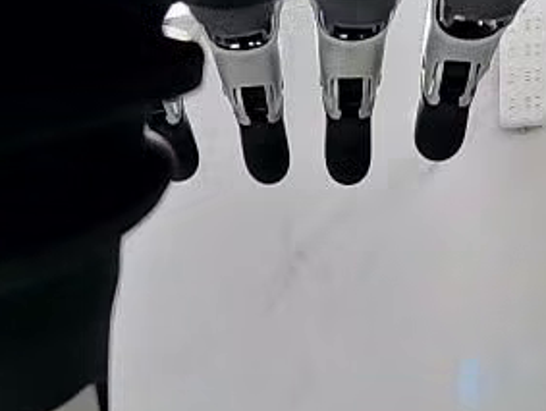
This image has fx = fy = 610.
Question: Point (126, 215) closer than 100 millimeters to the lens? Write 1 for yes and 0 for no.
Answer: 1

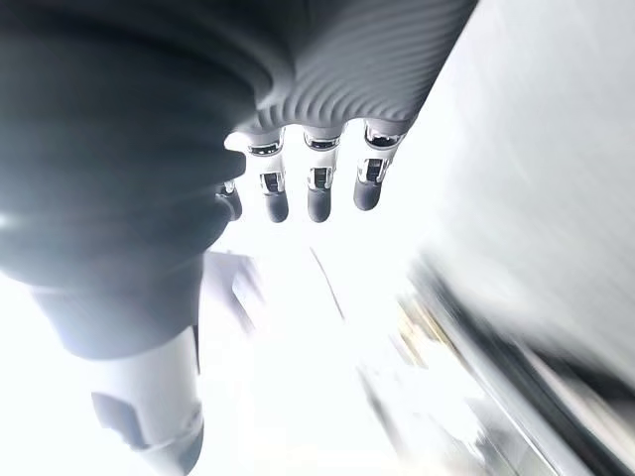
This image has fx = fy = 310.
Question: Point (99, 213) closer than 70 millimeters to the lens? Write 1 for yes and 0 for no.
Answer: 1

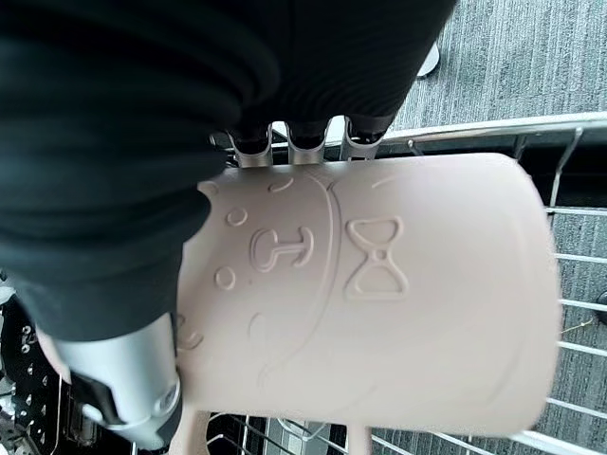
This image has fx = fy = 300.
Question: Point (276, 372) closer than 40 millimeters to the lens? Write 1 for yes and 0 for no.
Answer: 0

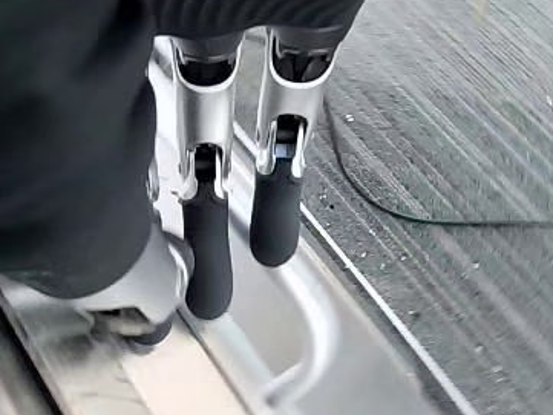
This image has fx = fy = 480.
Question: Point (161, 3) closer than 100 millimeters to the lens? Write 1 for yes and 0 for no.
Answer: 1

